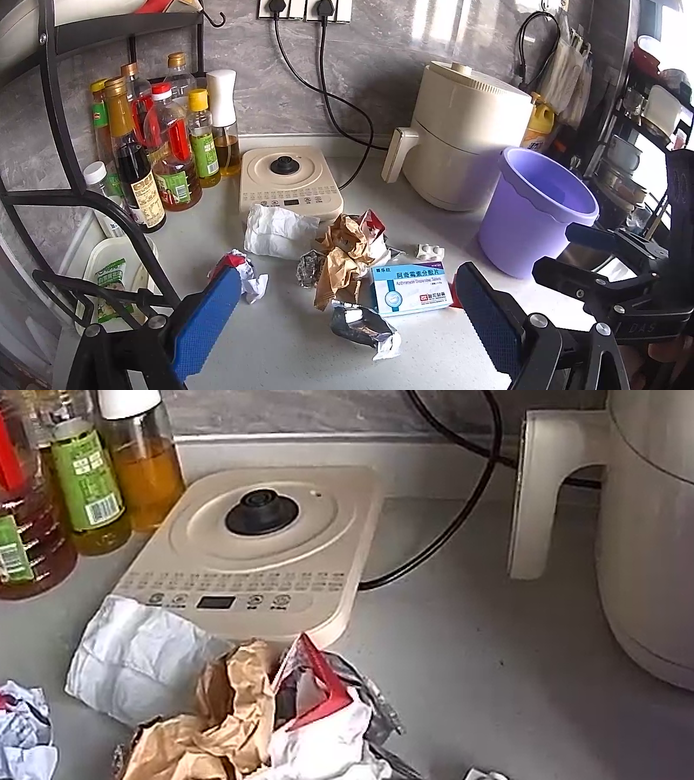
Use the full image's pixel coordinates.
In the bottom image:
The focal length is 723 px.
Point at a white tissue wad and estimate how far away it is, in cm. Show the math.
Position in the image: (145, 646)
Edge pixels: (113, 720), (171, 610)
Span in pixels = √((171 − 113)² + (720 − 610)²) = 124 px
Actual span ≈ 7.4 cm
Distance from the camera = focal length × actual span / span in pixels = 723 × 7.4 / 124 = 43.1 cm
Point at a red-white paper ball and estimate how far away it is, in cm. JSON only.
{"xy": [3, 734], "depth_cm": 36.4}
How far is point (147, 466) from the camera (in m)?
0.57
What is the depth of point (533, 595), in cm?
46.8
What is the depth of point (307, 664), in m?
0.35
